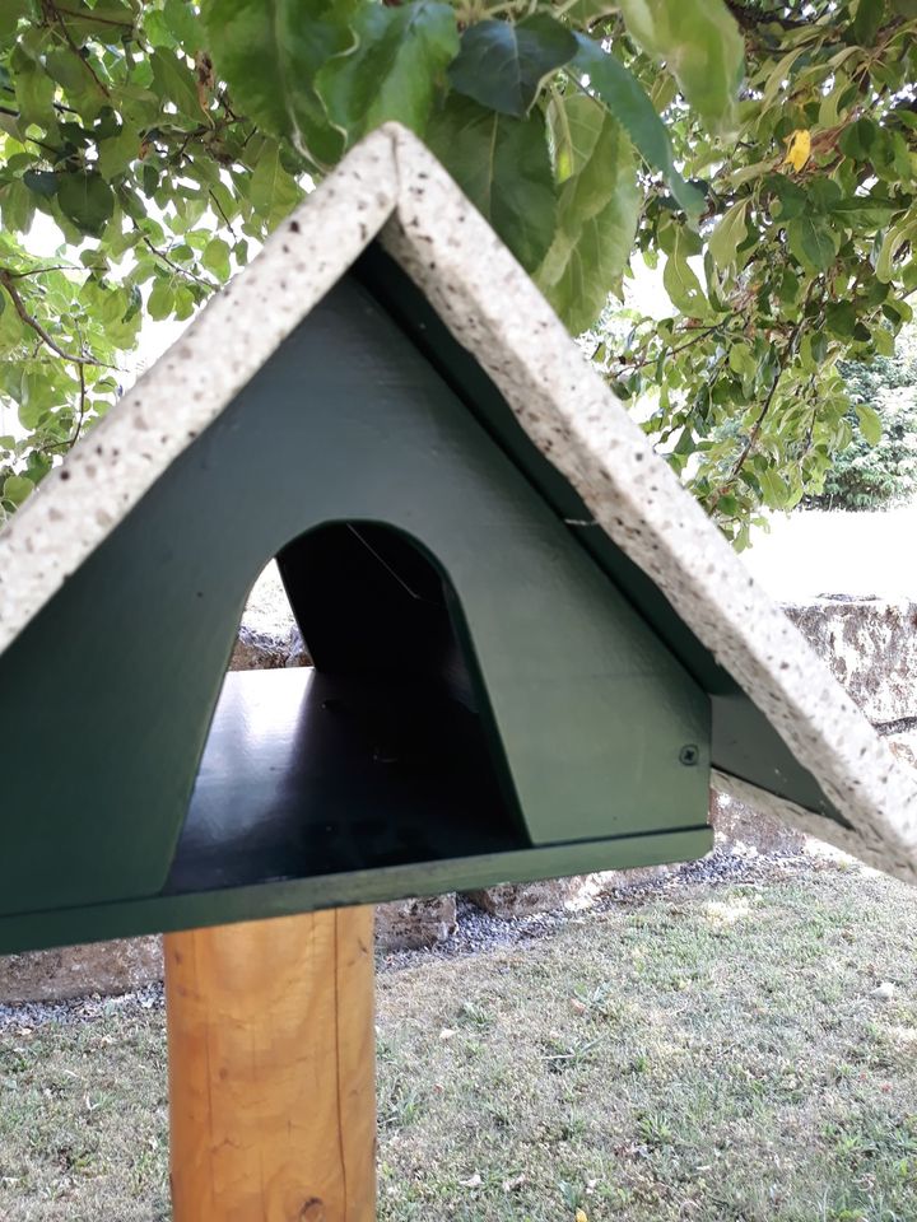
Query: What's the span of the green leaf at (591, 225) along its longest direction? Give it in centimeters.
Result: 9.0 centimeters
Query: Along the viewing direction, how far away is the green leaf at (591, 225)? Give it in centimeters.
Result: 60.8 centimeters
